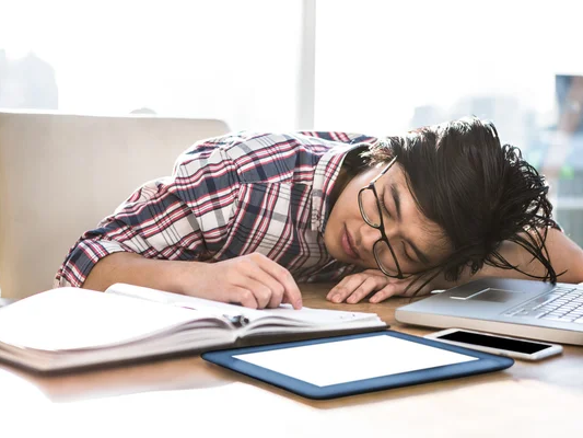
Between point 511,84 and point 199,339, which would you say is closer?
point 199,339

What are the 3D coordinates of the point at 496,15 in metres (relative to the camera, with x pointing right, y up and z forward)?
(0.86, 0.85, 2.99)

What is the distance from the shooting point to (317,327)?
2.50ft

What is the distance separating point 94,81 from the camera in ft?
7.58

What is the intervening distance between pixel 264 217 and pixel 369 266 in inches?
8.1

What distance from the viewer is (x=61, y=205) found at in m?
1.57

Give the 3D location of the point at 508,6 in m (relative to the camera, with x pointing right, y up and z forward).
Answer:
(0.91, 0.90, 3.01)

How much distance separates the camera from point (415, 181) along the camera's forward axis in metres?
1.16

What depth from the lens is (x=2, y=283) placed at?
1.56 metres

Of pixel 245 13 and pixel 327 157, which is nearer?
pixel 327 157

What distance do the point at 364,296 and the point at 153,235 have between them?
384 millimetres

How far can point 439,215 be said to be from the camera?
3.74 ft

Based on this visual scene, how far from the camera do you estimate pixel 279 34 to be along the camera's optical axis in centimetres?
256

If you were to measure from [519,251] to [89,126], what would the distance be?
37.4 inches

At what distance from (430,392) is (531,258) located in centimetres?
80

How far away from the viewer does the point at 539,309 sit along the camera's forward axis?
0.88 meters

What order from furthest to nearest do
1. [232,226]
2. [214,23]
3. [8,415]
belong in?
1. [214,23]
2. [232,226]
3. [8,415]

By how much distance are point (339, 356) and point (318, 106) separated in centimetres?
210

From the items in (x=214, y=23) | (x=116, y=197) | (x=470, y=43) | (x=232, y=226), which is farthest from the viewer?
(x=470, y=43)

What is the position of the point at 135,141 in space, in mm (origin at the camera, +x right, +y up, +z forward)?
(-355, 175, 1634)

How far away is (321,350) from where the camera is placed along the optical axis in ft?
2.20

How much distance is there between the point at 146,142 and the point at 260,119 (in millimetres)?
977
